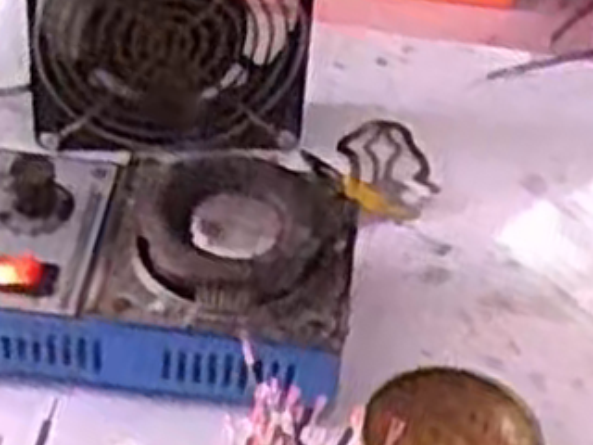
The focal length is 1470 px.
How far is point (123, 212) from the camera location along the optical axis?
22.03 inches

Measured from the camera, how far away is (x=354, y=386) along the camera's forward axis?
55.0cm

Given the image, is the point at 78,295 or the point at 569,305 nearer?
the point at 78,295

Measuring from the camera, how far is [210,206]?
1.780 ft

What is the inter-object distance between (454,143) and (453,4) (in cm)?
9.8

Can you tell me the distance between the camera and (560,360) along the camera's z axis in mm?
576

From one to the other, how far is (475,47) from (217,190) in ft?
0.741

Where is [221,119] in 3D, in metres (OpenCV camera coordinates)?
(-0.033, -0.045, 0.643)

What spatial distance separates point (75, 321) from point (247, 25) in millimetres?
176

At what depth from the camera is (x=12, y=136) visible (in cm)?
65.3

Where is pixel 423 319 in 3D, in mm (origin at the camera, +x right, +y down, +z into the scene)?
(51, 39, 588)

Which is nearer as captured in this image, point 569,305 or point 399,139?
point 569,305

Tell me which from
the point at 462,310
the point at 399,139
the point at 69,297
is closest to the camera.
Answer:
the point at 69,297

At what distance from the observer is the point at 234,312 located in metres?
0.536

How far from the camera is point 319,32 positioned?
714 millimetres

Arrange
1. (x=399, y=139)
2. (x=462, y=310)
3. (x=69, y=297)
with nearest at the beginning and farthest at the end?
(x=69, y=297) → (x=462, y=310) → (x=399, y=139)

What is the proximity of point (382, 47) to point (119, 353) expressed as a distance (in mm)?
258

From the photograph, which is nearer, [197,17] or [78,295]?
[78,295]

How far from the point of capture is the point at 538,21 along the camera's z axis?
29.09 inches

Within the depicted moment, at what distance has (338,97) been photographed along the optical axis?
2.252ft

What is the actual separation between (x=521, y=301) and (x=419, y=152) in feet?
0.318

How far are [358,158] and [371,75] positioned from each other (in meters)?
0.064

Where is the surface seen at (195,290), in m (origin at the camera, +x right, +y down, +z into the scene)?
(-0.038, 0.025, 0.544)
